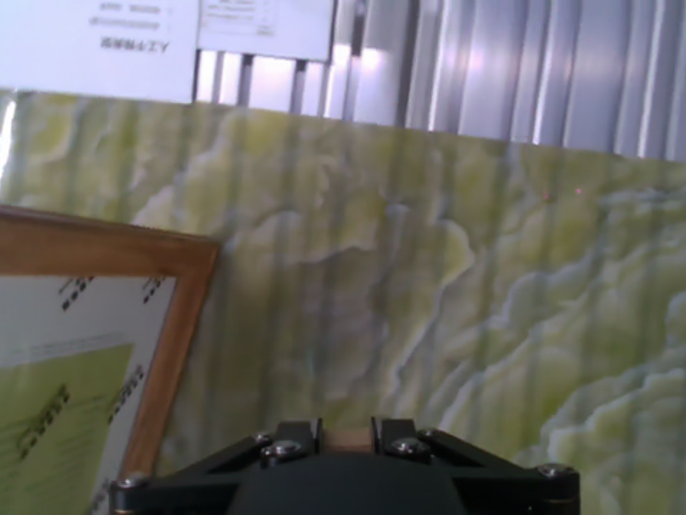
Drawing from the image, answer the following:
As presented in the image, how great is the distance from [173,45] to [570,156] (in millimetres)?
309

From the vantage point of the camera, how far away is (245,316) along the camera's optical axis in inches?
19.31

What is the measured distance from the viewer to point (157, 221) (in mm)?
489

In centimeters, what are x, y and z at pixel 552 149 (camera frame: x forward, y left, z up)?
(48.5, -15.8, 8.2)

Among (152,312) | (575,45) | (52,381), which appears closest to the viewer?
(52,381)

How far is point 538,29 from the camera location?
1.591ft

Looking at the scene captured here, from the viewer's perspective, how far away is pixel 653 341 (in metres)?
0.488

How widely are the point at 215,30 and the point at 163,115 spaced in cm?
7.4

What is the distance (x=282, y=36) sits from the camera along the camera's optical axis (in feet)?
1.588

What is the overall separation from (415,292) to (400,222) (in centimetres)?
5.4

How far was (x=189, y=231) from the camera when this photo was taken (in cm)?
48.9

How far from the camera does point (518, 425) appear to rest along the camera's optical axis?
491 millimetres

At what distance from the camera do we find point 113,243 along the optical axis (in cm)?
35.8

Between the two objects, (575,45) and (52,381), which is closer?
(52,381)

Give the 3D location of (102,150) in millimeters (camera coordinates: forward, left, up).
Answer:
(487, 180, 79)

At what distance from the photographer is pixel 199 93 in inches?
19.16

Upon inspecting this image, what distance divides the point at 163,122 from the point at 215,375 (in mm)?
194

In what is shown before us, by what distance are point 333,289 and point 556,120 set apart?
0.697 ft

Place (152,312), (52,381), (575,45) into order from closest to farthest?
(52,381)
(152,312)
(575,45)

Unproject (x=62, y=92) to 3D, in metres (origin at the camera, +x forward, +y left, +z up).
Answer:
(0.486, 0.208, 0.123)

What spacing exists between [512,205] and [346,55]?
6.65 inches

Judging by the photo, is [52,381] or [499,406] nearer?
[52,381]
